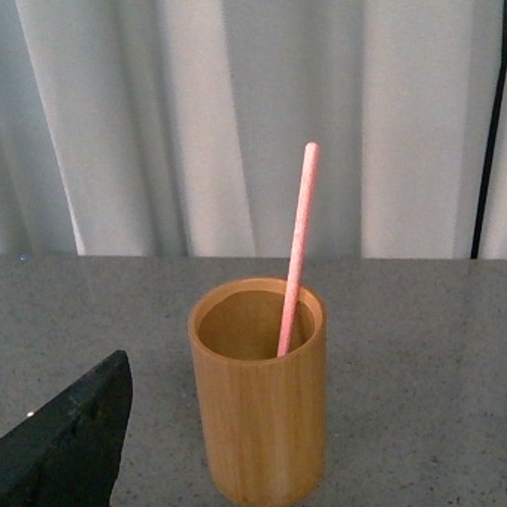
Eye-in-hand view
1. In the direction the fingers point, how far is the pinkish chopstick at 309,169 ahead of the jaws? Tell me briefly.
Close to 25.6 centimeters.
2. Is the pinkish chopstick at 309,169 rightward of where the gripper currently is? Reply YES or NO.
NO
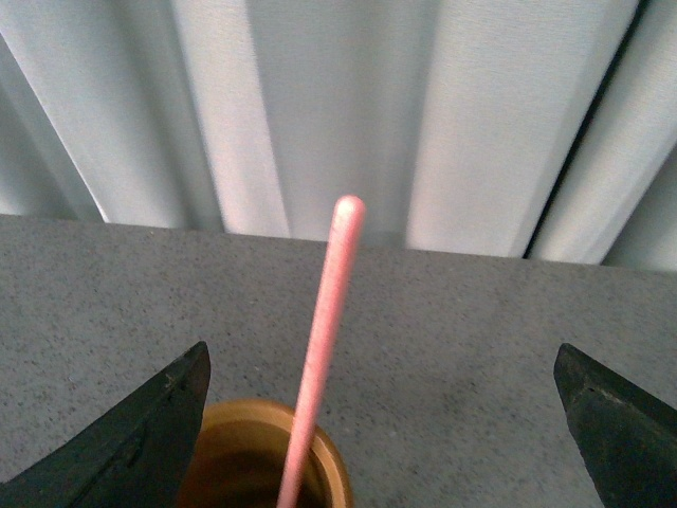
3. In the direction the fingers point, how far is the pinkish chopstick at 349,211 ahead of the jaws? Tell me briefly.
Close to 3.0 centimeters.
